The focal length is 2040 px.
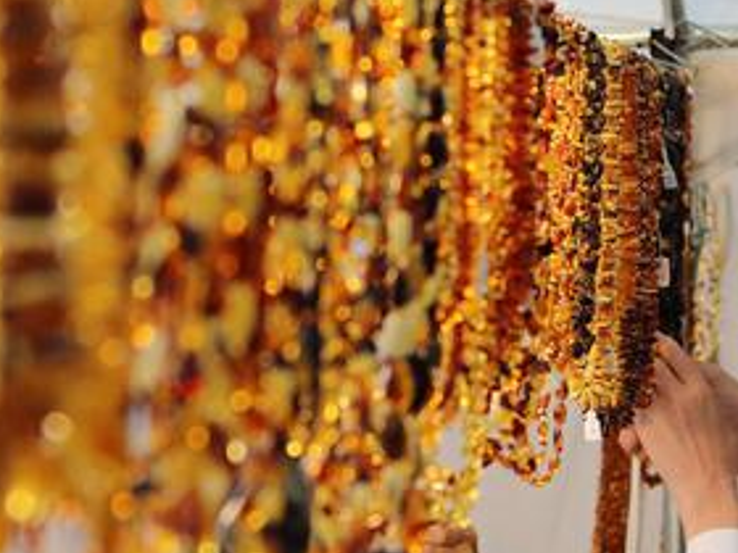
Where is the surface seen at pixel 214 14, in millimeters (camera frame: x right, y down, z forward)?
(-96, -164, 1290)

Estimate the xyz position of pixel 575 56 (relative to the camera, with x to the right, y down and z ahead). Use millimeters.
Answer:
(233, -248, 2286)

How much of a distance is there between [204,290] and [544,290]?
3.29 ft

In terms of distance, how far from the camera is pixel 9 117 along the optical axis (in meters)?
1.03

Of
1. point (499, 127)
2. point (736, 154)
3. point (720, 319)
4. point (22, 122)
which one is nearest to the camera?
point (22, 122)

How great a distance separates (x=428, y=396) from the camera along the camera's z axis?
5.87 ft

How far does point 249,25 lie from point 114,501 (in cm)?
35

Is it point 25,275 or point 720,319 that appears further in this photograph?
point 720,319

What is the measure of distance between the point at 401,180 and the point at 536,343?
57 centimetres

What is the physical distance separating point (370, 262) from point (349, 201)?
75 millimetres

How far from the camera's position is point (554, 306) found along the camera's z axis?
2.31 meters

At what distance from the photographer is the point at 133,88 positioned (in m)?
1.15

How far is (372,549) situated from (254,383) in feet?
1.06

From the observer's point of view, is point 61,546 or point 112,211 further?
point 61,546

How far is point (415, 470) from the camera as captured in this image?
5.53ft

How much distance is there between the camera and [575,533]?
700cm

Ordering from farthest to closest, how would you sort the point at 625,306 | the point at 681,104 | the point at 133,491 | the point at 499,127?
the point at 681,104
the point at 625,306
the point at 499,127
the point at 133,491

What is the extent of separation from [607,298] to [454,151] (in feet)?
2.34

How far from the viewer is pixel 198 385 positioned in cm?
130

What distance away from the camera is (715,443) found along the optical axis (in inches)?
106

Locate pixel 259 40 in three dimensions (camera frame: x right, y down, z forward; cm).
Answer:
(-7, -16, 137)

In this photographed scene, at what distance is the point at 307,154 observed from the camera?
146 cm
